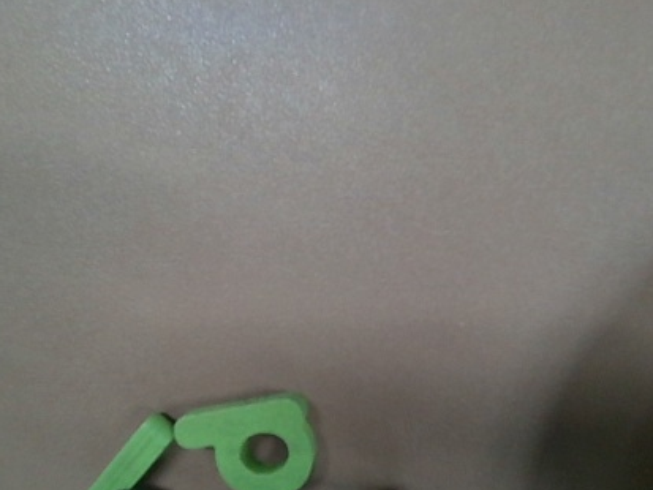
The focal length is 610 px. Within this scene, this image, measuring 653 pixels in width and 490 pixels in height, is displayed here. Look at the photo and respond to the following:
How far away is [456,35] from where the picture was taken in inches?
5.73

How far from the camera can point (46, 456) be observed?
154 mm

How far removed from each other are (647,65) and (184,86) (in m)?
0.106

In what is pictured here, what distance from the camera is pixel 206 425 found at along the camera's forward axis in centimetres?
14.4

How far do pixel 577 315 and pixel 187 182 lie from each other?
0.098 metres

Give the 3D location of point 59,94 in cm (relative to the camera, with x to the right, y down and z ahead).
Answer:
(-6.7, -3.7, 15.3)

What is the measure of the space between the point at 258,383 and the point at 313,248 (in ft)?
0.118

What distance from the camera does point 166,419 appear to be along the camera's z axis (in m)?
0.149

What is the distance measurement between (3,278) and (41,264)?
1.1 cm

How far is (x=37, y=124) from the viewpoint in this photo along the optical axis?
0.505 ft

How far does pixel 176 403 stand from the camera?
151 mm

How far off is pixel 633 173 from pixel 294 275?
0.081 meters

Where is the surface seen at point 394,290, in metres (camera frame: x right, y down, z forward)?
(0.016, 0.011, 0.147)

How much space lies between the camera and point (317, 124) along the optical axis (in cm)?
14.8

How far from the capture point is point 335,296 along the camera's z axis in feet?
0.486

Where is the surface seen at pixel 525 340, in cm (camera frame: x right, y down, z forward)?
(4.7, 2.3, 14.4)

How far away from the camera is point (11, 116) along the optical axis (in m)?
0.154

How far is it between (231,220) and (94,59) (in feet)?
0.172
